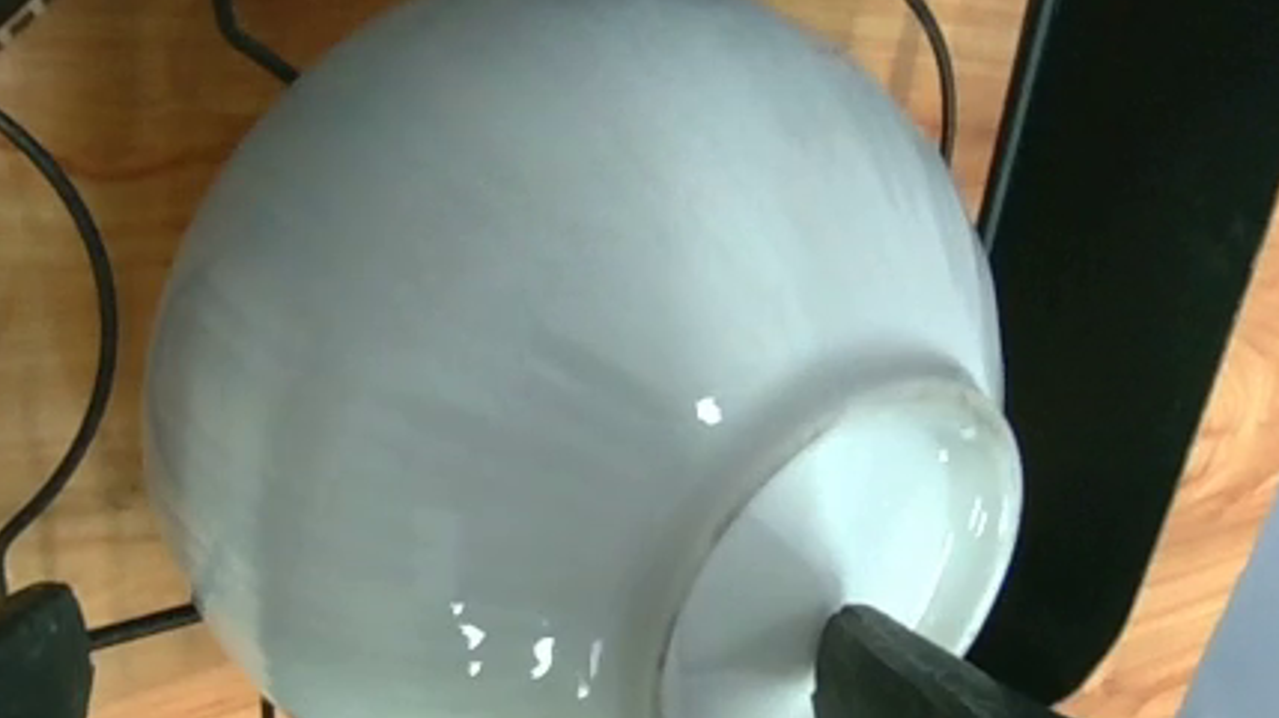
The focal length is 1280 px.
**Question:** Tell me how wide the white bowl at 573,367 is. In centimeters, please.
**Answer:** 10.0 cm

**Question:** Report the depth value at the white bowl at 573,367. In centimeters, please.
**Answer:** 12.6 cm

